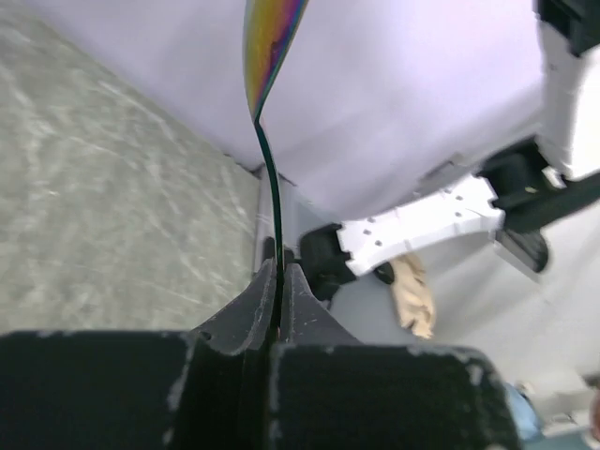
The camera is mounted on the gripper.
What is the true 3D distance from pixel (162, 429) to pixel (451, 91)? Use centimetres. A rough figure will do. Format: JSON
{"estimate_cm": 73}

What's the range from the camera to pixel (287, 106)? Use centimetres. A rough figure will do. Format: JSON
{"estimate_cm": 66}

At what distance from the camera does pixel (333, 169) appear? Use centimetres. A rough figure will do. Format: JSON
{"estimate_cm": 78}

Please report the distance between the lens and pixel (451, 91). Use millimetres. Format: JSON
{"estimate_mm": 655}

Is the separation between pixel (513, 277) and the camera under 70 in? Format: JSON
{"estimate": true}

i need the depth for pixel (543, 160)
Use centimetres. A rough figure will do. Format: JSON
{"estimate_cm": 42}

